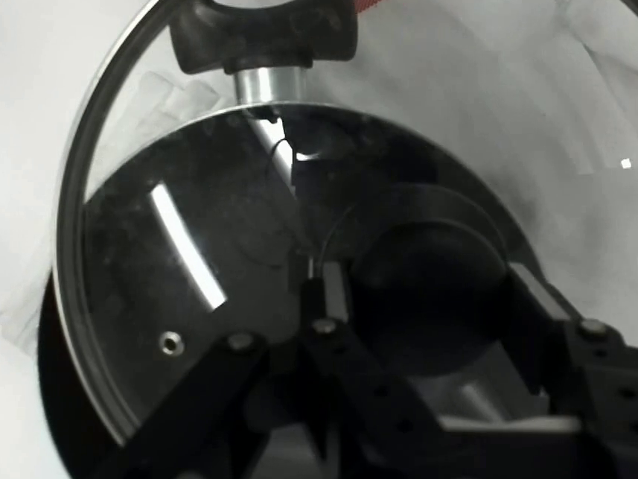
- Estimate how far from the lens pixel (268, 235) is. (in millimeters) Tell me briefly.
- Measured from the camera, pixel (268, 235) is 204mm away.
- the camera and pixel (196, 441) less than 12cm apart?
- yep
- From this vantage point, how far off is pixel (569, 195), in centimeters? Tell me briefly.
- Pixel (569, 195) is at a depth of 34.6cm.
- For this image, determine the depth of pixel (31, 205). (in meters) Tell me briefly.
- The estimated depth of pixel (31, 205) from the camera is 0.366m.
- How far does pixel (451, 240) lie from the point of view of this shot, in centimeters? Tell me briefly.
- Along the camera's viewing axis, pixel (451, 240) is 15.3cm out.
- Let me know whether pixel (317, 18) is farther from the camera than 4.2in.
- yep
